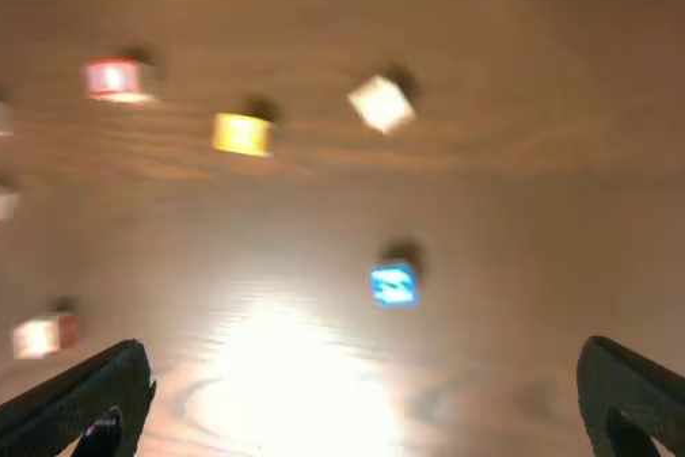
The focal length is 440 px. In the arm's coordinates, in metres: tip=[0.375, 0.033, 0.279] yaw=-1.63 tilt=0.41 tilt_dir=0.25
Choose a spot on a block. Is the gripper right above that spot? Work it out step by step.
Block: at (380, 102)
Spot straight below the gripper: (402, 237)
Error right in the picture: about -0.017 m
Error up in the picture: about 0.109 m
Picture right, in the arm's axes = (cos(yaw), sin(yaw)) = (cos(-1.63), sin(-1.63)) = (-0.059, -0.998)
Picture up, in the arm's axes = (-sin(yaw), cos(yaw)) = (0.998, -0.059)
Move = error right * picture right + error up * picture up = -0.017 * (-0.059, -0.998) + 0.109 * (0.998, -0.059) = (0.110, 0.011) m
Goal = tip + move = (0.375, 0.033) + (0.110, 0.011) = (0.485, 0.044) m
Length of the move = sqrt(0.110^2 + 0.011^2) = 0.111 m
Lined up (within 0.02 m)? 0.111 >= 0.02, so no
